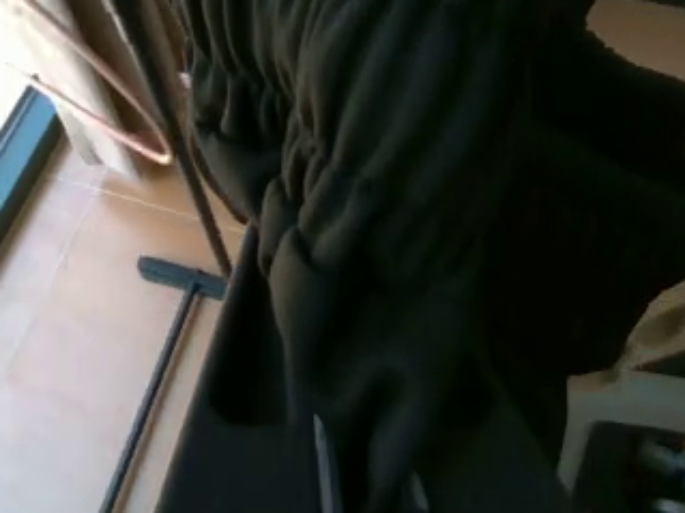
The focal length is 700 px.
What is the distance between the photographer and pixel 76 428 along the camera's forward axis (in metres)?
1.24

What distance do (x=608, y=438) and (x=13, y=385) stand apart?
102.4 centimetres

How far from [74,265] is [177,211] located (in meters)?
0.24

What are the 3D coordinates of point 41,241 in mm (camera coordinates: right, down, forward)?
(-630, -31, 1403)

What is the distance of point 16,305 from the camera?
4.406ft

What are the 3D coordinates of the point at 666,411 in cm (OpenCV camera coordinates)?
(43.0, 20.7, 98.5)

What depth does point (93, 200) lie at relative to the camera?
1.44 m

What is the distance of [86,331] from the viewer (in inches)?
51.76

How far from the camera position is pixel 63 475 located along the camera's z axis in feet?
3.94

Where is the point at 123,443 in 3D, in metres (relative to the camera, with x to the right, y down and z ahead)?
(-0.395, 0.335, 1.223)

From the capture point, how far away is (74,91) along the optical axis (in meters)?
1.19

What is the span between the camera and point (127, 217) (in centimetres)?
141.6

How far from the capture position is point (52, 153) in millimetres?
1493

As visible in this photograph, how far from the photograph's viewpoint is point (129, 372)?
127.7 centimetres
